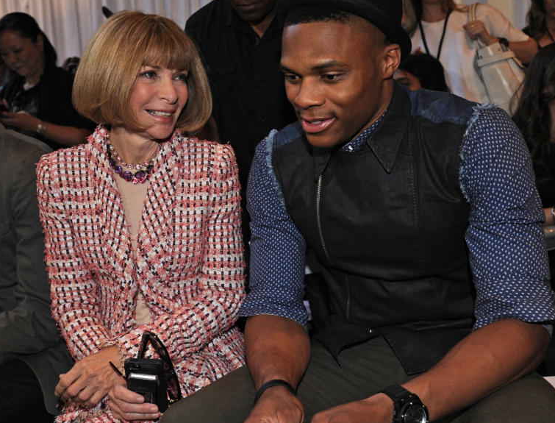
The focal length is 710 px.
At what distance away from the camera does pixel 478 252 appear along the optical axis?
1.83 m

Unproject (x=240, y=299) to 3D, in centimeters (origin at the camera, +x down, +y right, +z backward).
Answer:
(27, -11, -219)

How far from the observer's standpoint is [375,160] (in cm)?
196

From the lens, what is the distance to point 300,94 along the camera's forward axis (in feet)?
6.05

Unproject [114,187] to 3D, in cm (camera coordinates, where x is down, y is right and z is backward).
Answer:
(-7, -51, -220)

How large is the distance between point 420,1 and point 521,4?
2.04 meters

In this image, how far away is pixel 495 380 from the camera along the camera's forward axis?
5.44 feet

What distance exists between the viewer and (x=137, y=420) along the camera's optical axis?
1974 millimetres

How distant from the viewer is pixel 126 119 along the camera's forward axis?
7.27 ft

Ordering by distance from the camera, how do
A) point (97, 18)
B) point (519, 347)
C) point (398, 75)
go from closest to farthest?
point (519, 347), point (398, 75), point (97, 18)

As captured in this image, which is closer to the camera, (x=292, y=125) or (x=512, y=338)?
(x=512, y=338)

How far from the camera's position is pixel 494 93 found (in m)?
4.13

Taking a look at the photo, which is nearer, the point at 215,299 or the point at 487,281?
the point at 487,281

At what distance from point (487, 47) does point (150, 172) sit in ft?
8.64

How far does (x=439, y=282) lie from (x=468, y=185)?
291 millimetres

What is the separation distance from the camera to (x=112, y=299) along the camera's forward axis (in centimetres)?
222

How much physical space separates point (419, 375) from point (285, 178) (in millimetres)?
666

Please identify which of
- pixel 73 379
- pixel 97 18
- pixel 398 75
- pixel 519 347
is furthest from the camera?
pixel 97 18

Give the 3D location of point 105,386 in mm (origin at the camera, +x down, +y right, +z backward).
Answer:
(493, -485, -2003)

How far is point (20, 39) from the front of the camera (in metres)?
4.84

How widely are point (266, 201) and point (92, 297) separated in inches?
25.2

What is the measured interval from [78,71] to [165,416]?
3.70 feet

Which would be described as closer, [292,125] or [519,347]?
[519,347]
